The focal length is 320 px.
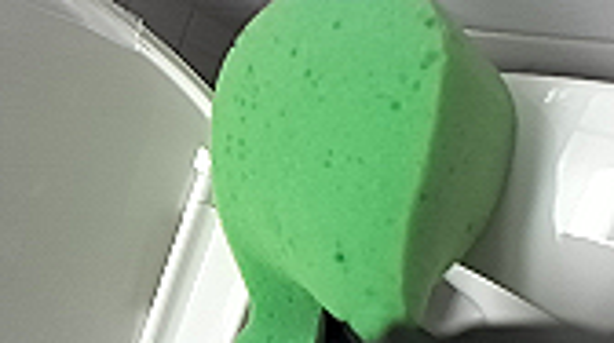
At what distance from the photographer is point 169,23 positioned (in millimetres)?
436
